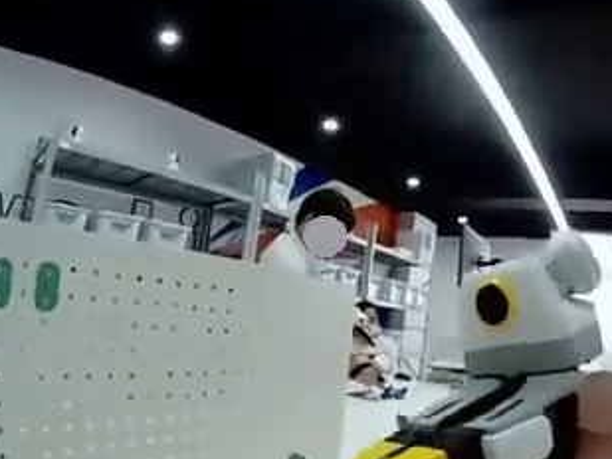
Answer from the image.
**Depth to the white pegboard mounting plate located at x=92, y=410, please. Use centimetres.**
36 centimetres

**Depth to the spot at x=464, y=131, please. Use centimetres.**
385 centimetres

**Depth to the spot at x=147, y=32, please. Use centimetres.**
268 centimetres

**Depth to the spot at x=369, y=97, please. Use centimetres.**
357 centimetres

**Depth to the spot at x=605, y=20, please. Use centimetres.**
190 centimetres

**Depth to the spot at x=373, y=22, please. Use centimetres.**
262 centimetres

